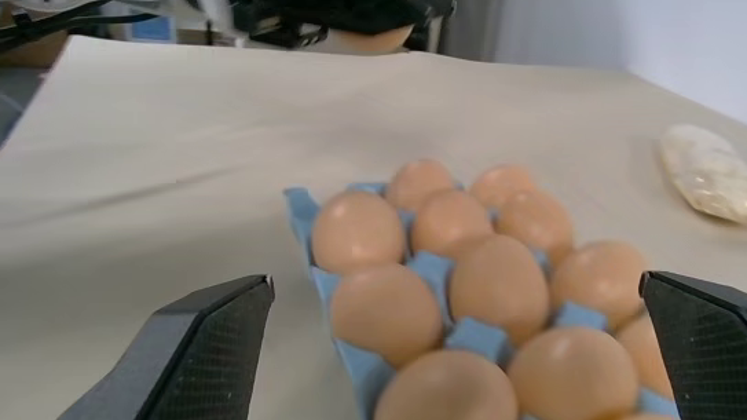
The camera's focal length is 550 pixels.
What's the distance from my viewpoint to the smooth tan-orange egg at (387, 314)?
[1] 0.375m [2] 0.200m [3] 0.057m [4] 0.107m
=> [2] 0.200m
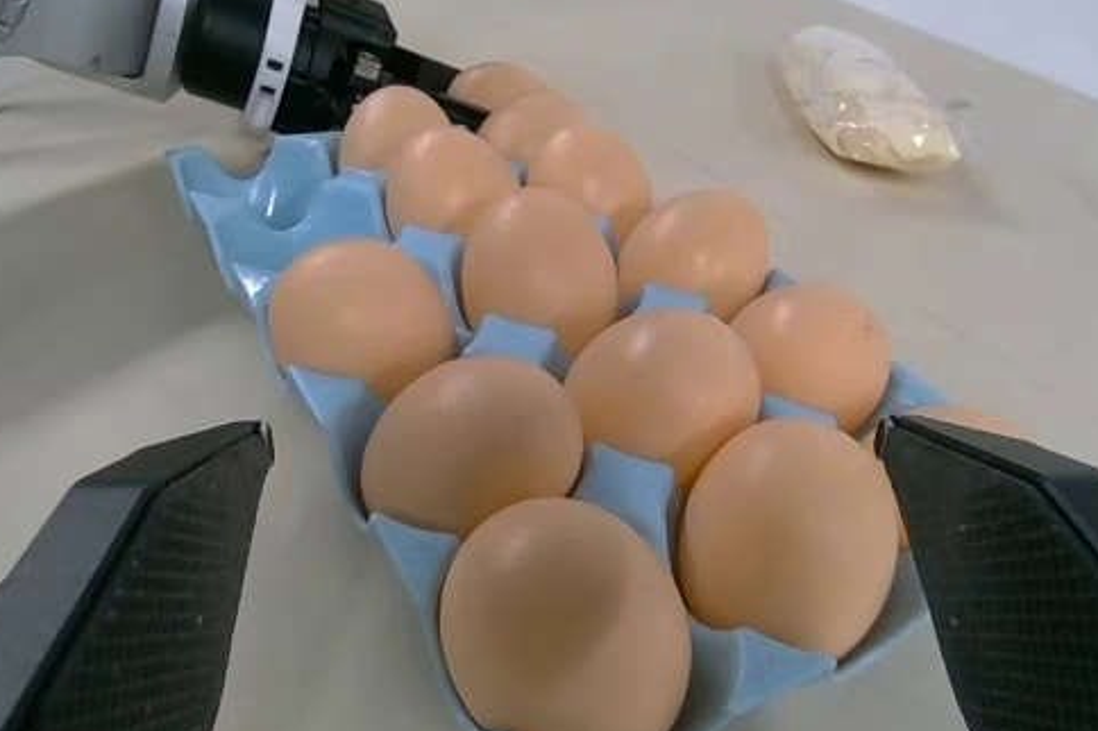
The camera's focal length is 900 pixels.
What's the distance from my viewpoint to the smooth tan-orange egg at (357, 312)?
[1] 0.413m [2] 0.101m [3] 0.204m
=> [3] 0.204m
